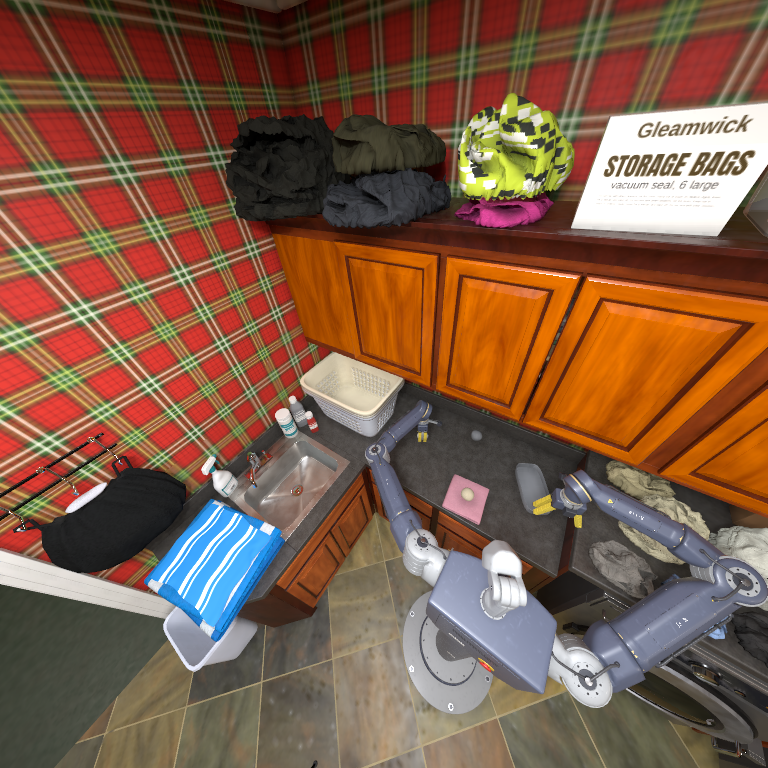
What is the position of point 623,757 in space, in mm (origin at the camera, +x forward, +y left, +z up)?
(1332, -1181, -1842)

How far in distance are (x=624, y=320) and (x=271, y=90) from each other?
155.2cm

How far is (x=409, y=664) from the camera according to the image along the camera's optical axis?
62.36 inches

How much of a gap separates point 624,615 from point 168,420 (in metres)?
1.73

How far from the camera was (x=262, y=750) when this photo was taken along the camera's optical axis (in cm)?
142.6

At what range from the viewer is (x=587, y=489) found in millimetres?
825

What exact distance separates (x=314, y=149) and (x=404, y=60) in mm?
413

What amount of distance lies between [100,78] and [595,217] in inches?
54.15

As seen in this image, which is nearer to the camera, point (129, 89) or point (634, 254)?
point (634, 254)

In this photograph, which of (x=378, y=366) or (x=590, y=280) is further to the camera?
(x=378, y=366)

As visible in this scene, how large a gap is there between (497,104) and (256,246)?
106.7 cm

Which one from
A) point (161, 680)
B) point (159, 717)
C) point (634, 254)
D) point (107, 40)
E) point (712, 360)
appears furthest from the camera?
point (161, 680)

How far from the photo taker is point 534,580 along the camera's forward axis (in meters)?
1.34

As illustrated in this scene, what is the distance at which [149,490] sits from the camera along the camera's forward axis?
1.12 metres

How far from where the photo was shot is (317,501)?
1445mm

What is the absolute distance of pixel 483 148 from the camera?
667 millimetres

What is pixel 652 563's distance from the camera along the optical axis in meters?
1.03

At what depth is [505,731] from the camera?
1414 millimetres

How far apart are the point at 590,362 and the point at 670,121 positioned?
1.769 feet

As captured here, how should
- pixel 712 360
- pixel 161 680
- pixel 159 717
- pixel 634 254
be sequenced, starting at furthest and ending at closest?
pixel 161 680 > pixel 159 717 > pixel 712 360 > pixel 634 254

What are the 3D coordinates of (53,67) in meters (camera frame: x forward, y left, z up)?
(0.689, 0.842, 0.807)

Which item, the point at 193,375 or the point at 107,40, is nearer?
the point at 107,40

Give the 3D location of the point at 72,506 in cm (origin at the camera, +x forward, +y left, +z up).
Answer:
(96.2, 110.9, -43.6)
